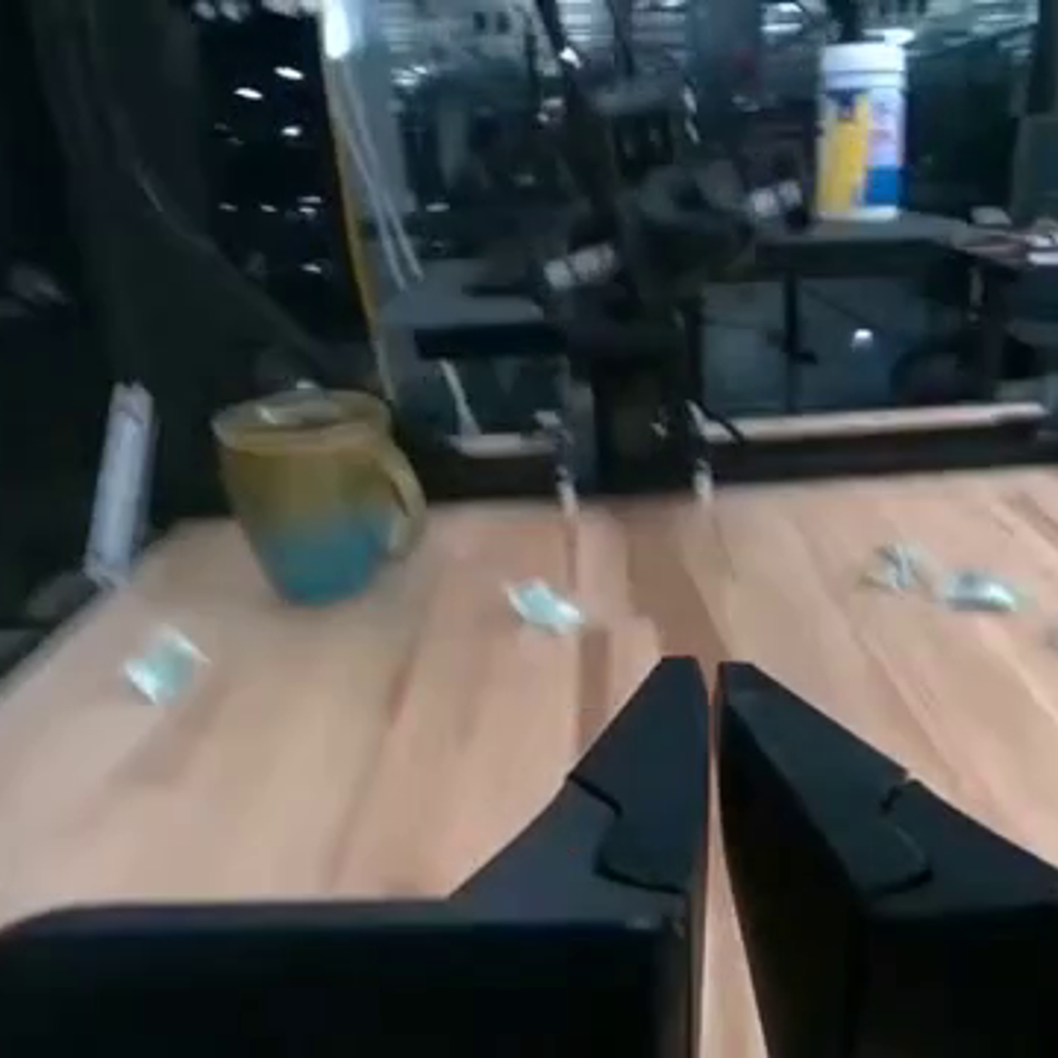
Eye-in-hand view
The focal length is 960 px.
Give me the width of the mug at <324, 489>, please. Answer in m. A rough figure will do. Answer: The mug at <324, 489>: about 0.10 m.
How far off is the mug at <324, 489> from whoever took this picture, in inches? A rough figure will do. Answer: Its depth is about 22 in.
